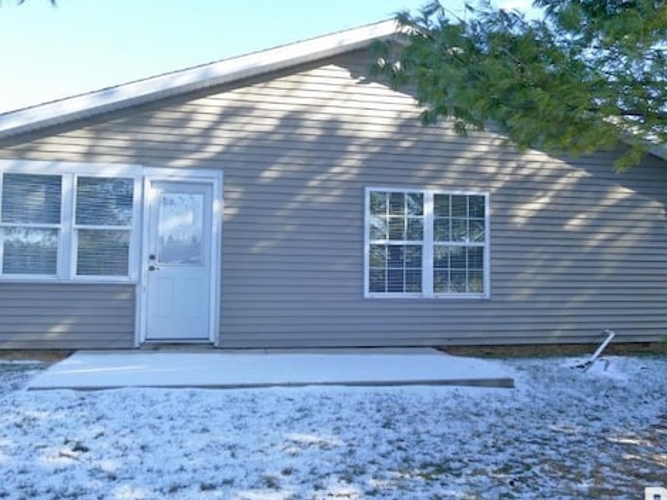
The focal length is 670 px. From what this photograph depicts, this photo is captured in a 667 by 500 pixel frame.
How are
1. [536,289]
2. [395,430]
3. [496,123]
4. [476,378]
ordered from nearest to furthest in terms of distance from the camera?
[496,123] → [395,430] → [476,378] → [536,289]

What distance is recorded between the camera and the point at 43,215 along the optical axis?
25.3 feet

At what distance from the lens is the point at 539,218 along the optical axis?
9.10 meters

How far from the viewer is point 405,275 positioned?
8646mm

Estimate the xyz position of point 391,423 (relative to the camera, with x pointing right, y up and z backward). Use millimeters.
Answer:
(439, -1319, -5084)

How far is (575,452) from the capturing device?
4566 mm

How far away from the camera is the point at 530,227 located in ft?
29.7

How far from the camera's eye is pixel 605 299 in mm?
9317

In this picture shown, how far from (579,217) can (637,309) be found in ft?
5.24

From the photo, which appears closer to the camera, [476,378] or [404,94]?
[476,378]

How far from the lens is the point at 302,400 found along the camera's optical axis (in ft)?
18.5

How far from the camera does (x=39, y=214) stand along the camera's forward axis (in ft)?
25.2

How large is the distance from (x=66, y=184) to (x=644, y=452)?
644 cm

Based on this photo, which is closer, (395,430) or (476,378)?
(395,430)

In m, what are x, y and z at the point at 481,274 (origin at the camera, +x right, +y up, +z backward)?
(1.98, -0.32, -8.90)

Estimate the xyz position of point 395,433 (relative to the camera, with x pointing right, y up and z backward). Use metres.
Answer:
(0.45, -1.33, -4.83)

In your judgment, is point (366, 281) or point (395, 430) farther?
point (366, 281)

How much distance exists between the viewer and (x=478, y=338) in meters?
8.85

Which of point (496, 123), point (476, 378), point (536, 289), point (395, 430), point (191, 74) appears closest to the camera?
point (496, 123)

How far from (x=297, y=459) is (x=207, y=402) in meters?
1.53

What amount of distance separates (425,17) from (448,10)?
0.47ft

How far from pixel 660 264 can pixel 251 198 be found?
5930 mm

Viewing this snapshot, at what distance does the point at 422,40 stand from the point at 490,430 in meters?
2.88
